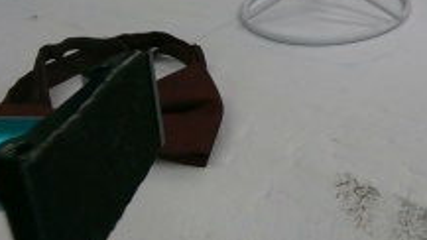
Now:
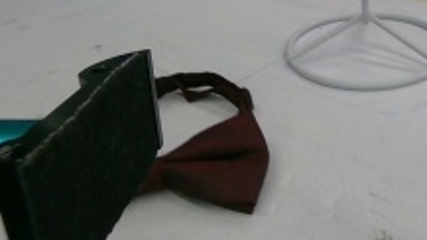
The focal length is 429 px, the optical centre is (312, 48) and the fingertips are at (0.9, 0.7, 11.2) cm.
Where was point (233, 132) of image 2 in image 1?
[182, 85]
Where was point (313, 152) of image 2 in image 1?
[271, 104]
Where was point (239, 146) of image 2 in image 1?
[188, 98]
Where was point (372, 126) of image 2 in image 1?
[333, 77]
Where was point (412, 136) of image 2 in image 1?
[374, 84]
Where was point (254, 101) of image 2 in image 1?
[207, 59]
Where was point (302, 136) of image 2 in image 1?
[258, 90]
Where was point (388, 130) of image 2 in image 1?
[349, 80]
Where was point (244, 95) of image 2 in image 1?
[195, 51]
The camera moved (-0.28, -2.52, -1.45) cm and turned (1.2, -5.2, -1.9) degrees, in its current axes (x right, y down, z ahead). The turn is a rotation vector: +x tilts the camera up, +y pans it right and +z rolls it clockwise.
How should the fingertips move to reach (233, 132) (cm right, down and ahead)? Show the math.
In image 1: (182, 85)
Lens distortion: small
With the camera's turn undone = (182, 85) rotated by (-1.2, 5.2, 1.9) degrees = (222, 90)
Shift in y = 90 − 132 = -42 px
Pixels from centre = 90 − 48 = 42 px
Depth = (focal length × move down − pixels from centre × move ahead) ÷ shift = (429 × (-2.52) − 42 × (-1.45)) ÷ (-42) = (-1081.08 − (-60.9)) ÷ (-42) = -1020.18 ÷ (-42) = 24.3 cm
Right of the camera = (x − centre x) × depth ÷ focal length = (233 − 312) × 24.3 ÷ 429 = -4.5 cm
Down from the camera = (y − centre y) × depth ÷ focal length = (132 − 48) × 24.3 ÷ 429 = 4.8 cm
Offset = (right, down, depth) − fingertips = (-4.5, 4.8, 24.3) − (0.9, 0.7, 11.2) = (-5.4, 4.1, 13.1) cm
If I closed now, would that point be between the fingertips? no
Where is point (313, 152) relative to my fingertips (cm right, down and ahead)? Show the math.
In image 1: (271, 104)
Lens distortion: small
With the camera's turn undone = (271, 104) rotated by (-1.2, 5.2, 1.9) degrees = (308, 112)
Shift in y = 112 − 152 = -40 px
Pixels from centre = 112 − 48 = 64 px
Depth = (focal length × move down − pixels from centre × move ahead) ÷ shift = (429 × (-2.52) − 64 × (-1.45)) ÷ (-40) = (-1081.08 − (-92.8)) ÷ (-40) = -988.28 ÷ (-40) = 24.7 cm
Right of the camera = (x − centre x) × depth ÷ focal length = (313 − 312) × 24.7 ÷ 429 = 0.1 cm
Down from the camera = (y − centre y) × depth ÷ focal length = (152 − 48) × 24.7 ÷ 429 = 6.0 cm
Offset = (right, down, depth) − fingertips = (0.1, 6.0, 24.7) − (0.9, 0.7, 11.2) = (-0.8, 5.3, 13.5) cm
If I closed now, would that point be between the fingertips? no
